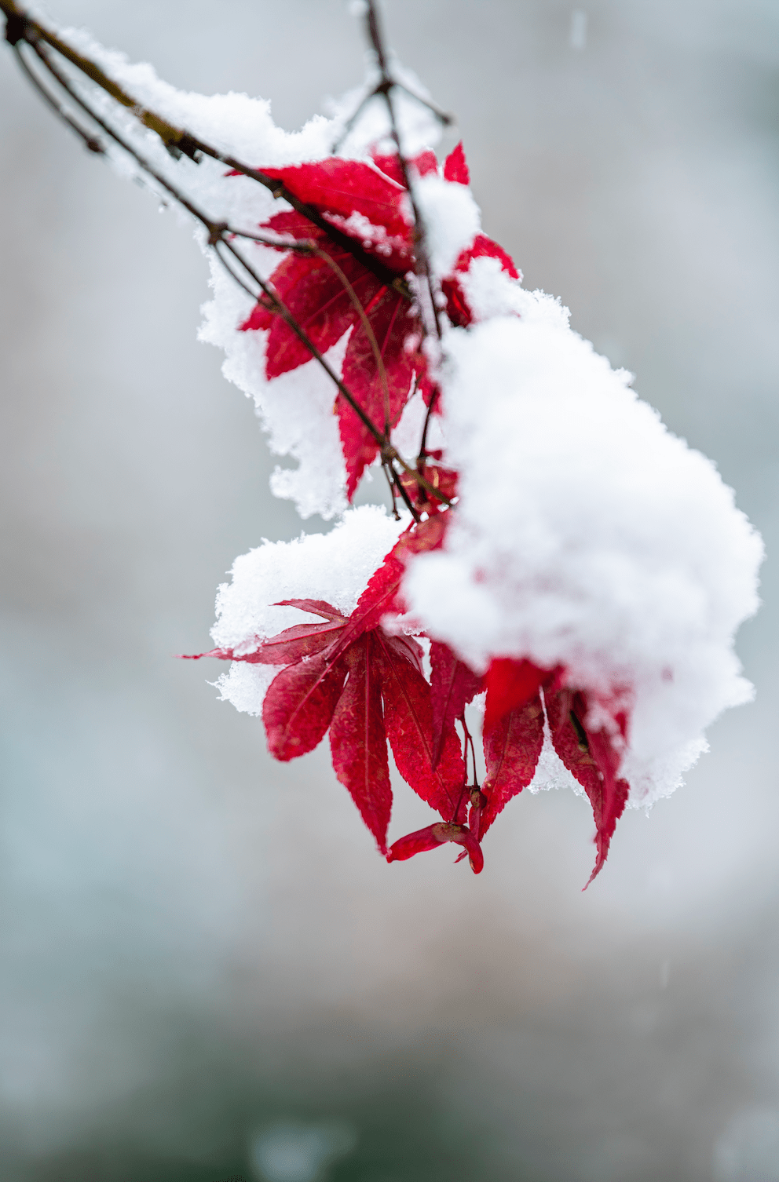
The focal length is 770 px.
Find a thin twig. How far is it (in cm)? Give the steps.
Position in the image: (213, 238)
Edge pixels: (35, 44), (386, 445)
Size in the image = √((386 - 35)² + (445 - 44)²) = 533 px
True size ≈ 9.0 cm
Depth = focal length × true size / size in the image = 770 × 9.0 / 533 = 13.0 cm
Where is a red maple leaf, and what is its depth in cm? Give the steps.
Position in the image: (379, 304)
Edge pixels: (351, 495), (358, 162)
Size in the image = √((358 - 351)² + (495 - 162)²) = 333 px
True size ≈ 6.3 cm
Depth = focal length × true size / size in the image = 770 × 6.3 / 333 = 14.6 cm
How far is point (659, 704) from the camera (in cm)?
11.9
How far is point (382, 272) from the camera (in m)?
0.147
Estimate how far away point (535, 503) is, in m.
0.112
